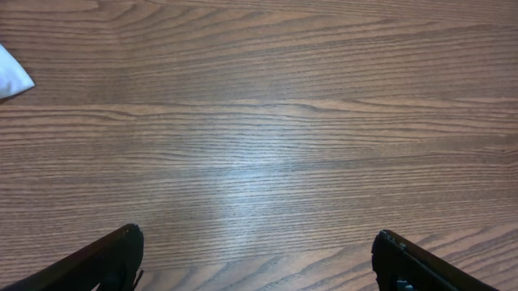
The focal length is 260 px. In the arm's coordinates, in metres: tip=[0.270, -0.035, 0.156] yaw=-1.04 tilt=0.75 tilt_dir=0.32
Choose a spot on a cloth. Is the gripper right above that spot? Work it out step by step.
Cloth: at (17, 82)
Spot straight below the gripper: (226, 226)
Error right in the image: about -0.198 m
Error up in the image: about 0.125 m
Image right, in the arm's axes = (cos(yaw), sin(yaw)) = (cos(-1.04), sin(-1.04)) = (0.506, -0.862)
Image up, in the arm's axes = (-sin(yaw), cos(yaw)) = (0.862, 0.506)
Move = error right * image right + error up * image up = -0.198 * (0.506, -0.862) + 0.125 * (0.862, 0.506) = (0.008, 0.234) m
Goal = tip + move = (0.270, -0.035) + (0.008, 0.234) = (0.278, 0.199) m
Distance to move = sqrt(0.008^2 + 0.234^2) = 0.234 m
Lined up (within 0.02 m)? 0.234 >= 0.02, so no
